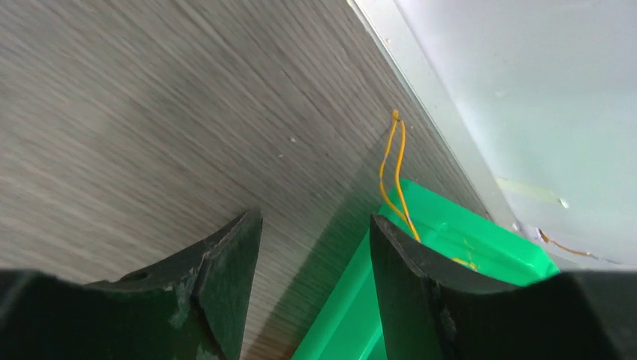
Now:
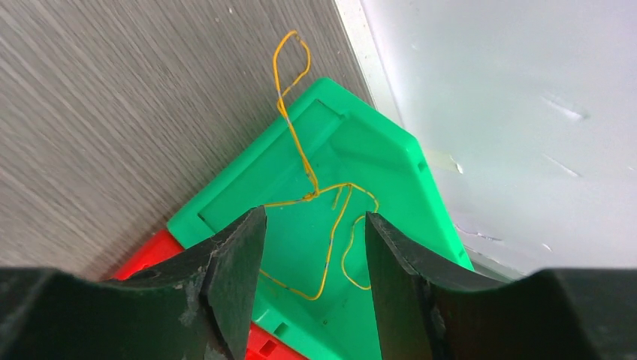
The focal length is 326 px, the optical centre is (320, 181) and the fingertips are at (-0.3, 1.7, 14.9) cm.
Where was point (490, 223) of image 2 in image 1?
[602, 246]
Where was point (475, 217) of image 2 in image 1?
[583, 240]
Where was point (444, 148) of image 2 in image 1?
[542, 184]
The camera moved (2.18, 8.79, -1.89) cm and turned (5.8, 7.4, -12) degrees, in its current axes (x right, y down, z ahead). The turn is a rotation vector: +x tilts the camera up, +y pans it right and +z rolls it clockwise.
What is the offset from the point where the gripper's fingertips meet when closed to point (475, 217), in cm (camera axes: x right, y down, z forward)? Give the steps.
Match in image 1: (583, 240)
Lens distortion: small
With the camera's turn undone = (583, 240) rotated by (-5.8, -7.4, 12) degrees = (507, 315)
Disparity in y = 315 - 217 = 98 px
Pixels from centre = 315 - 181 = 134 px
Depth = (focal length * move down - pixels from centre * move ahead) / disparity = (326 * 8.79 - 134 * (-1.89)) / 98 = (2865.54 - (-253.26)) / 98 = 3118.8 / 98 = 31.8 cm
Right of the camera = (x - centre x) * depth / focal length = (475 - 320) * 31.8 / 326 = 15.1 cm
Down from the camera = (y - centre y) * depth / focal length = (217 - 181) * 31.8 / 326 = 3.5 cm
From the fingertips = (right, down, depth) - fingertips = (15.1, 3.5, 31.8) - (-0.3, 1.7, 14.9) = (15.4, 1.8, 16.9) cm
Would closing now pinch that exact spot? no
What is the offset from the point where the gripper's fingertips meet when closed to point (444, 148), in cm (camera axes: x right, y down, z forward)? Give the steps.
Match in image 1: (542, 184)
Lens distortion: small
With the camera's turn undone = (542, 184) rotated by (-5.8, -7.4, 12) degrees = (479, 255)
Disparity in y = 255 - 148 = 107 px
Pixels from centre = 255 - 181 = 74 px
Depth = (focal length * move down - pixels from centre * move ahead) / disparity = (326 * 8.79 - 74 * (-1.89)) / 107 = (2865.54 - (-139.86)) / 107 = 3005.4 / 107 = 28.1 cm
Right of the camera = (x - centre x) * depth / focal length = (444 - 320) * 28.1 / 326 = 10.7 cm
Down from the camera = (y - centre y) * depth / focal length = (148 - 181) * 28.1 / 326 = -2.8 cm
From the fingertips = (right, down, depth) - fingertips = (10.7, -2.8, 28.1) - (-0.3, 1.7, 14.9) = (11.0, -4.5, 13.2) cm
Would closing now pinch that exact spot? no
